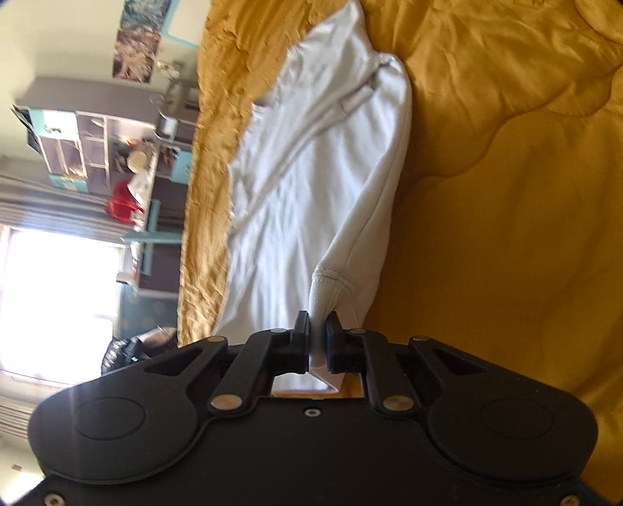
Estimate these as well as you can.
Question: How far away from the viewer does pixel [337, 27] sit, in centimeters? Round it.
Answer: 38 cm.

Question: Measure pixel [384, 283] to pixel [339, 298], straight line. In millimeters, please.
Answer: 106 mm.

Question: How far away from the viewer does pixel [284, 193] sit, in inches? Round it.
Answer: 17 in.

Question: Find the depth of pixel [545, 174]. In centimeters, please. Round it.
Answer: 13 cm.

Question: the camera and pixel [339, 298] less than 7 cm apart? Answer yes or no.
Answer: No.

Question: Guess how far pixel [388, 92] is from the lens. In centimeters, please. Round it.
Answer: 27 cm.

